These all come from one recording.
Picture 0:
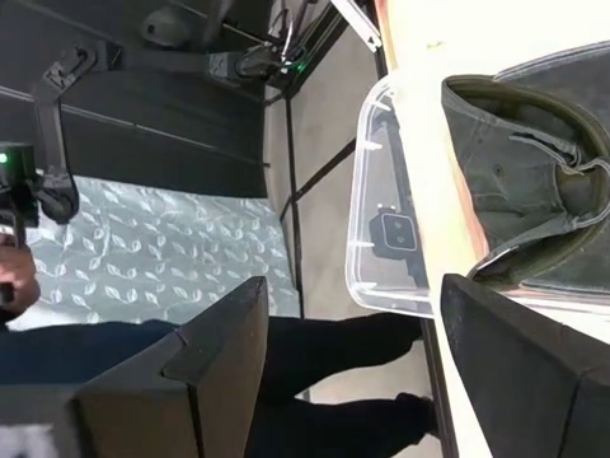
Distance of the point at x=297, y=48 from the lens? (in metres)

~0.81 metres

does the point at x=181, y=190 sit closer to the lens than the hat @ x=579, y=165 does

No

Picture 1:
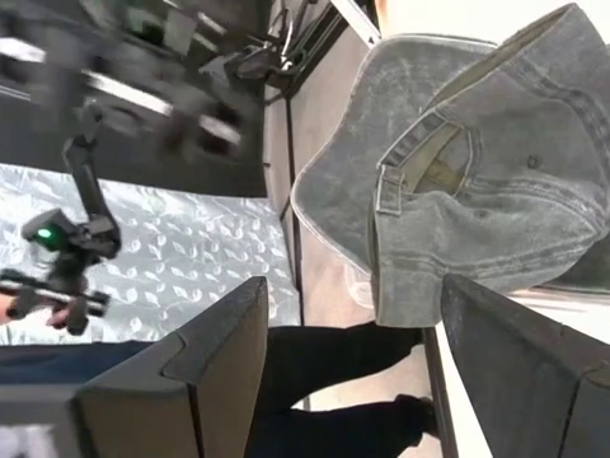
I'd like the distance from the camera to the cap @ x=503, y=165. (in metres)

~0.19 metres

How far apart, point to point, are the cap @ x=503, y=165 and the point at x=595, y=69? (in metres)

~0.05 metres

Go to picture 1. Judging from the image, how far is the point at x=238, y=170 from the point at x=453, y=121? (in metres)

~2.73 metres

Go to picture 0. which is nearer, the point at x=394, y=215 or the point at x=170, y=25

The point at x=394, y=215

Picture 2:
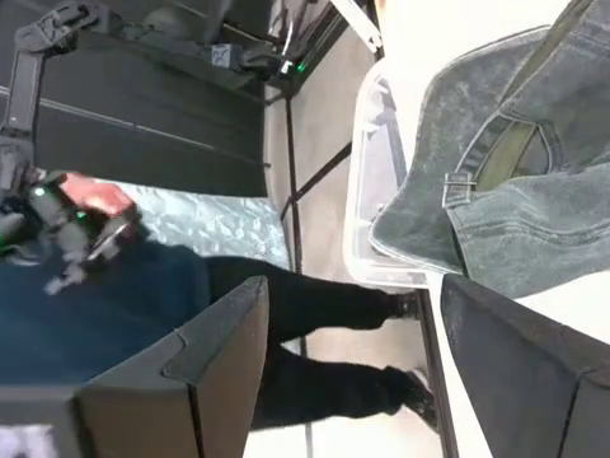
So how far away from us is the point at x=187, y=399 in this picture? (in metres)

~0.06 metres

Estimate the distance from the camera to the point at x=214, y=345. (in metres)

~0.07 metres

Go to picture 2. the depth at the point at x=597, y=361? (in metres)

~0.06 metres

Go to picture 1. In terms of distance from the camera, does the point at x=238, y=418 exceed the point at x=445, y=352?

No

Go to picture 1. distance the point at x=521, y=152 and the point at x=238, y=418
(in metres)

~0.17 metres

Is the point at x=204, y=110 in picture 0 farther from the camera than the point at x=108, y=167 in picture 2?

Yes

